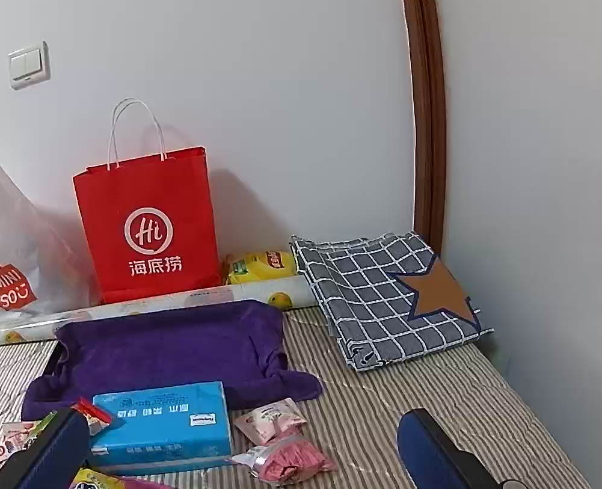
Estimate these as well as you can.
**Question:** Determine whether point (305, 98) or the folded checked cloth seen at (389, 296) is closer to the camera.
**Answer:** the folded checked cloth seen at (389, 296)

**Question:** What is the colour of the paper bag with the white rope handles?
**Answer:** The paper bag is red.

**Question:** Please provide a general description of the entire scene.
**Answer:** Various household items rest on a striped fabric surface against a plain wall, including a paper carrier bag, a plastic bag, a long patterned roll, a box and several small packets. A crumpled cloth lies towards the left, and a folded checked cloth bearing a star lies towards the right. Two dark gripper fingers are visible at the lower edge of the view.

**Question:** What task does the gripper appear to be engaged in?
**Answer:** Possibly sorting or tidying household items

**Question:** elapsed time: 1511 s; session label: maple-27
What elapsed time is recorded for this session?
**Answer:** The recorded elapsed time is 1511 seconds.

